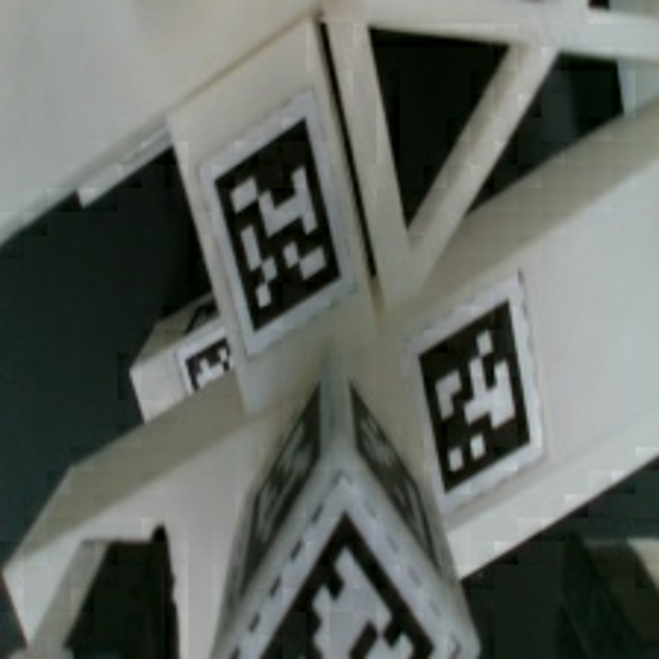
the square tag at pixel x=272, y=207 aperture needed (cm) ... 2.4
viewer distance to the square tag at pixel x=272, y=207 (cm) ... 9.7
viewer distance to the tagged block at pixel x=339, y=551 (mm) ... 73
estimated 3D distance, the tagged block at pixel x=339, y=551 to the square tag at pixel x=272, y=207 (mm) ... 44
